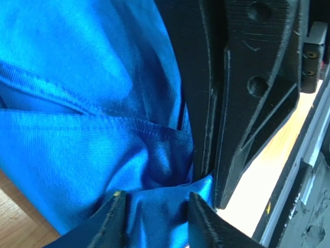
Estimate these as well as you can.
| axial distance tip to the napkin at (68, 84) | 4 cm |
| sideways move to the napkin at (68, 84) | 4 cm to the left |
